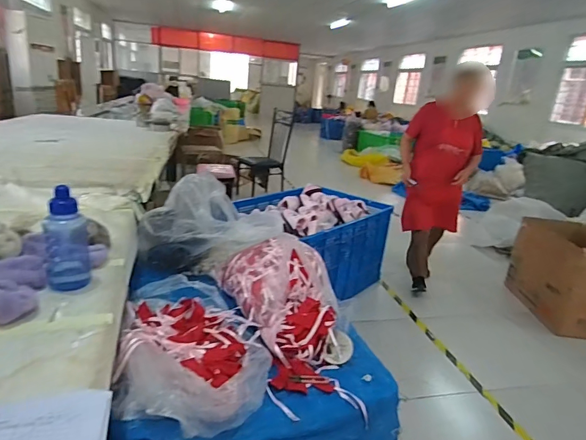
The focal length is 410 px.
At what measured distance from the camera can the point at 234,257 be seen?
1.328m

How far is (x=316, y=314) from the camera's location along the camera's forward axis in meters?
1.104

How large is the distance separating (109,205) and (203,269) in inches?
15.90

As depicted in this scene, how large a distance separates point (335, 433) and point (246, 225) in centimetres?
73.2

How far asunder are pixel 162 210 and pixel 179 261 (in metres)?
0.189

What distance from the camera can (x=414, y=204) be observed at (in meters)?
2.521

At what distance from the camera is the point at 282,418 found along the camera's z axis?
0.844 metres

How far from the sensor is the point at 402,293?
2.535 m

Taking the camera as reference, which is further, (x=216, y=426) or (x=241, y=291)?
(x=241, y=291)

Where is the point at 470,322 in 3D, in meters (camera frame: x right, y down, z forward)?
(1.074, 0.618, 2.449)

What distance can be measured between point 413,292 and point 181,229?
1666mm

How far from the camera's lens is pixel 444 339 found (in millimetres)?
2486

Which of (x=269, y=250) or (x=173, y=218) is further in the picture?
(x=173, y=218)

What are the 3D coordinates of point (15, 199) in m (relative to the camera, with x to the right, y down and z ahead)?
(-0.994, -0.073, 1.462)

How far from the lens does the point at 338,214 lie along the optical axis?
7.365 feet

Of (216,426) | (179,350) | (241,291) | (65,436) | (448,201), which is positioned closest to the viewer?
(65,436)

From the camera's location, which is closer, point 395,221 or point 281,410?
point 281,410

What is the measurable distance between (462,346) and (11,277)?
7.661ft

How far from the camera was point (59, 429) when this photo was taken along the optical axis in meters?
0.570

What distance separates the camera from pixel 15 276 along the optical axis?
881 millimetres

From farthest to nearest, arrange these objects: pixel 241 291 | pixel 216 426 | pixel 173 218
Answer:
pixel 173 218 → pixel 241 291 → pixel 216 426

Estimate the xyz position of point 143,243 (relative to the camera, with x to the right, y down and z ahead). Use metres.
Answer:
(-0.511, 0.079, 1.390)

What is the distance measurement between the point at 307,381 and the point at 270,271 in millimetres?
351
